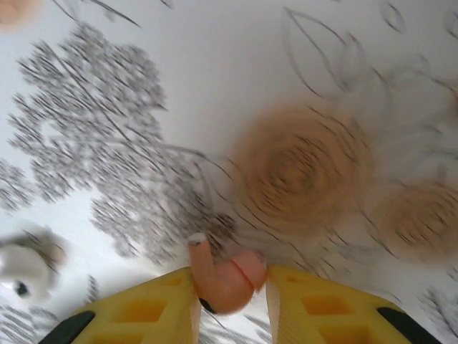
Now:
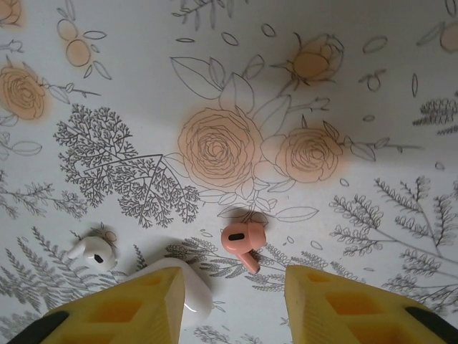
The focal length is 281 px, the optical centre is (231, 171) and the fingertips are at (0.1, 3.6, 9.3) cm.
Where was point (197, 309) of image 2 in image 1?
out of view
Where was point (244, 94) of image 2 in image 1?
[375, 108]
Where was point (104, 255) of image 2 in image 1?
[32, 283]
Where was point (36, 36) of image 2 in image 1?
out of view
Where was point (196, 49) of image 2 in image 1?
[333, 13]
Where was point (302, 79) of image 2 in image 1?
out of view
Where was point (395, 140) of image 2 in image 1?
out of view
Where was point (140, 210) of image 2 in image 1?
[126, 228]
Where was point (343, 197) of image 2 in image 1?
[442, 293]
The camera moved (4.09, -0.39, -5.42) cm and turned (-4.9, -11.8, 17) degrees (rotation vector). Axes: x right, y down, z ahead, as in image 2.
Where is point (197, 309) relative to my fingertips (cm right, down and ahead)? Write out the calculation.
Same point in image 1: out of view, so can't triangulate
Depth ≈ 15.6 cm
Right of the camera = (x - centre x) * depth / focal length = (197 - 231) * 15.6 / 281 = -1.9 cm
Down from the camera = (y - centre y) * depth / focal length = (309 - 171) * 15.6 / 281 = 7.7 cm
Offset = (right, down, depth) - fingertips = (-1.9, 7.7, 15.6) - (0.1, 3.6, 9.3) = (-2.0, 4.1, 6.3) cm
If I closed now, would that point be between the fingertips? no
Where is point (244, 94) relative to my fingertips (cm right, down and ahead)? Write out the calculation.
Same point in image 1: (375, 108)
Lens distortion: small
With the camera's turn undone = (375, 108) rotated by (4.9, 11.8, -17) degrees = (429, 16)
Shift in x = 429 - 244 = 185 px
Pixels from centre = 429 - 231 = 198 px
Depth = (focal length * move right - pixels from centre * move ahead) / shift = (281 * 4.09 - 198 * (-5.42)) / 185 = (1149.29 - (-1073.16)) / 185 = 2222.45 / 185 = 12.0 cm
Right of the camera = (x - centre x) * depth / focal length = (244 - 231) * 12.0 / 281 = 0.6 cm
Down from the camera = (y - centre y) * depth / focal length = (94 - 171) * 12.0 / 281 = -3.3 cm
Offset = (right, down, depth) - fingertips = (0.6, -3.3, 12.0) - (0.1, 3.6, 9.3) = (0.5, -6.9, 2.7) cm
If I closed now, would that point be between the fingertips? no
